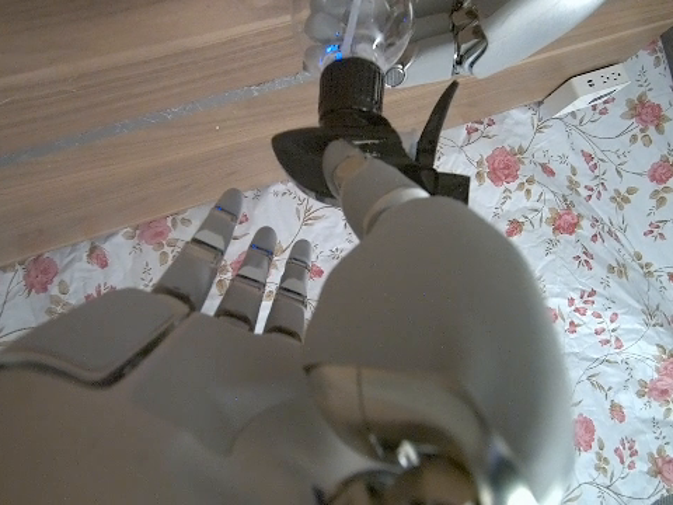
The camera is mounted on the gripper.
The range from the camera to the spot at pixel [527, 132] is 76.5 cm.
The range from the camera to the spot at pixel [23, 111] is 26.4 cm.
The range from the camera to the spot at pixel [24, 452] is 4.0 cm.
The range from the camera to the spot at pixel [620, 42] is 64.5 cm.
